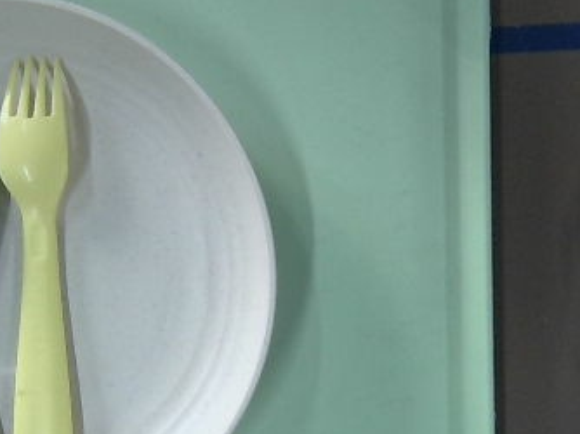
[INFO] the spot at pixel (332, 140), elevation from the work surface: 0.0 cm.
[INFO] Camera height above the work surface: 30.7 cm.
